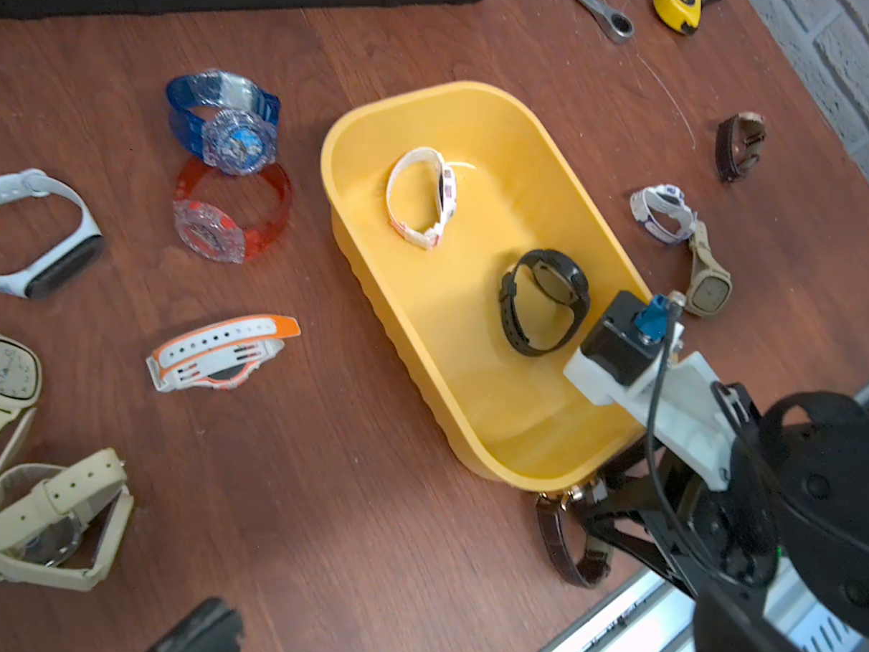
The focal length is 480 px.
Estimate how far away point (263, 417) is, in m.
0.278
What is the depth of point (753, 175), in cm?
50.3
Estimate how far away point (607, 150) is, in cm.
44.1
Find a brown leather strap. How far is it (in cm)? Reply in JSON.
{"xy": [590, 571], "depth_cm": 30.7}
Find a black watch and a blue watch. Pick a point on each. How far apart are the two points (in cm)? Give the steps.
Black watch: pixel (556, 272), depth ≈ 34.9 cm
Blue watch: pixel (231, 140), depth ≈ 28.2 cm
Gap across the image ≈ 21.2 cm
Depth gap = 34.9 − 28.2 = 6.7 cm
Total distance = √(gap across the image² + depth gap²) = √(21.2² + 6.7²) = 22.2 cm
